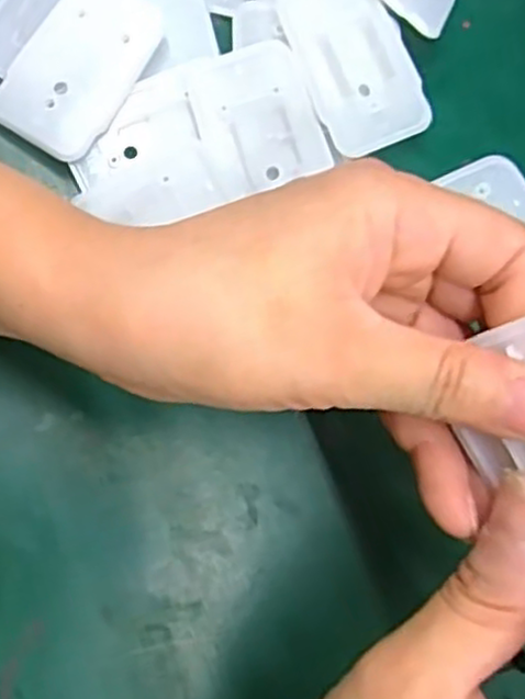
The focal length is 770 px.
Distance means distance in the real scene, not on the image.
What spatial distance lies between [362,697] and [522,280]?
103mm

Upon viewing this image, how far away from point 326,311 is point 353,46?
0.16 meters

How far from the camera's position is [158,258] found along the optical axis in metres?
0.17

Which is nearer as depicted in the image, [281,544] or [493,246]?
[493,246]

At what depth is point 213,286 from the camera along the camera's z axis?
168 mm

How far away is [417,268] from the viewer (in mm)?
185

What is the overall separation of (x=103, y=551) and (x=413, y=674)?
12.0 centimetres

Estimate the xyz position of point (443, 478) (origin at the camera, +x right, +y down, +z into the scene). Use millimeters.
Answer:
(43, 31, 201)

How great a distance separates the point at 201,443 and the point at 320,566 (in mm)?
58

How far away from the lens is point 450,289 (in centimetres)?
20.4

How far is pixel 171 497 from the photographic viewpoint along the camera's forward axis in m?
0.27

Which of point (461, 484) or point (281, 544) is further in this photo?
point (281, 544)

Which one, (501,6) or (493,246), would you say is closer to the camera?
(493,246)

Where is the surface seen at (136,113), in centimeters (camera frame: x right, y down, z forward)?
(-4.8, -8.9, 28.1)

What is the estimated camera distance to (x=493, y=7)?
1.082 feet

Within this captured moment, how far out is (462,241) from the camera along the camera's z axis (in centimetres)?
18.3

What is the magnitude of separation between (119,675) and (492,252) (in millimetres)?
181

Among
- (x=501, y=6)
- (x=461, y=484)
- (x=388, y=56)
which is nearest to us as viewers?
(x=461, y=484)

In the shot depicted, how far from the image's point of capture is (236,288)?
16.7 cm

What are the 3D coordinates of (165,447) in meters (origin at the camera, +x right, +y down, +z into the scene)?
(-0.036, 0.034, 0.276)

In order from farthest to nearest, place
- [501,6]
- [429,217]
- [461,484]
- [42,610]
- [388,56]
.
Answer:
[501,6], [388,56], [42,610], [461,484], [429,217]

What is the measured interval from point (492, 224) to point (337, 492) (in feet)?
0.43

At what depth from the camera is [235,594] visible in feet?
0.89
